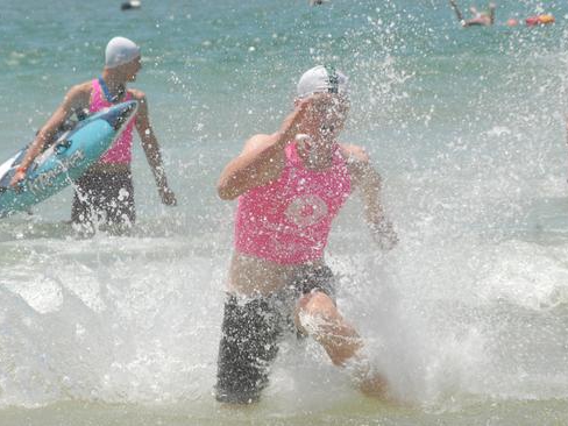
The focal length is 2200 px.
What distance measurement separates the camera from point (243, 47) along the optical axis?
189ft

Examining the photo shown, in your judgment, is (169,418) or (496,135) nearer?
(169,418)

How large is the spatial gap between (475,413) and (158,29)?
64800mm

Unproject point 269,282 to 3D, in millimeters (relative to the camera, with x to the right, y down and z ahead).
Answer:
(-62, 297, 9462)

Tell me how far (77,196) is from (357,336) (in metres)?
8.34

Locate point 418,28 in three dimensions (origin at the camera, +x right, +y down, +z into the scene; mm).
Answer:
(3478, -4773, 57007)

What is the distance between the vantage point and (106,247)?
16.9m

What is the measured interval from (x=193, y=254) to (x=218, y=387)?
6414 millimetres

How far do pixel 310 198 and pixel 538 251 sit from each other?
21.5 ft

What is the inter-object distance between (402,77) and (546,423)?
31485mm

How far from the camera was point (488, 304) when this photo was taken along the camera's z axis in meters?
13.6

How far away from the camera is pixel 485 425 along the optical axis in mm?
9525

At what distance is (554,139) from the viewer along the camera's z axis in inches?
988

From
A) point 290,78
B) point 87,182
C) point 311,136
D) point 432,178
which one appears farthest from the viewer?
point 290,78

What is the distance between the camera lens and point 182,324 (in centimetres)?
1138

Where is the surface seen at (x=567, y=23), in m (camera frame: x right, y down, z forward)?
(6.77, -4.52, 52.61)

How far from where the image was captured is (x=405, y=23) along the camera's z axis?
203ft

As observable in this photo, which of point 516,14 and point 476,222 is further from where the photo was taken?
point 516,14

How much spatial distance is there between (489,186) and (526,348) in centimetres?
955

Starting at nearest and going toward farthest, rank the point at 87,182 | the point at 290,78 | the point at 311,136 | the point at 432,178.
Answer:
the point at 311,136
the point at 87,182
the point at 432,178
the point at 290,78

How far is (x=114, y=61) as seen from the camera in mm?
16072

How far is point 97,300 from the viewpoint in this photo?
13681 millimetres

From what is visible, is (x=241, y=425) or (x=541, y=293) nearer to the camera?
(x=241, y=425)
